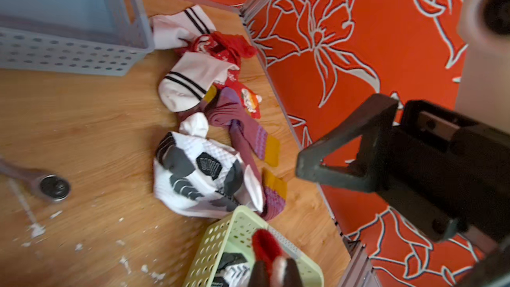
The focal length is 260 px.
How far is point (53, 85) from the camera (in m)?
0.347
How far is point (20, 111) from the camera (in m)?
0.310
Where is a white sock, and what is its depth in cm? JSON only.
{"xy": [200, 69], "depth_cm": 46.9}
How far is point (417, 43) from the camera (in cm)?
61.0
